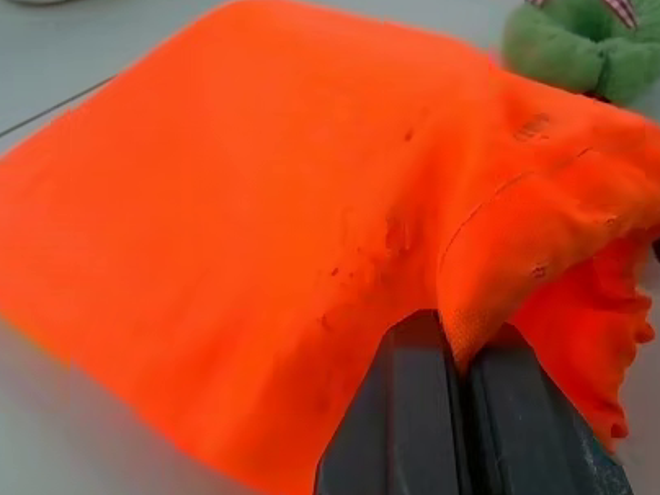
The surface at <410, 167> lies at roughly 11.7 cm from the camera.
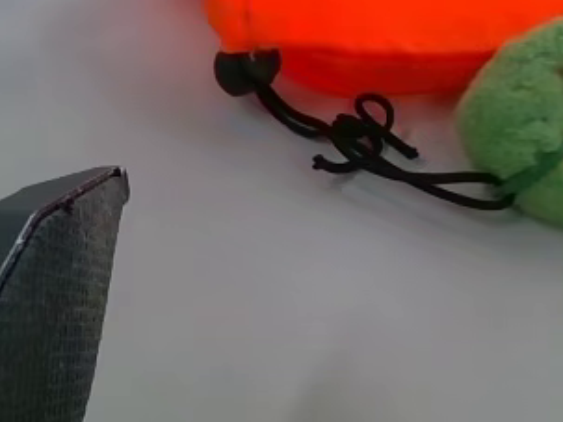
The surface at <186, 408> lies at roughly 13.8 cm from the camera.
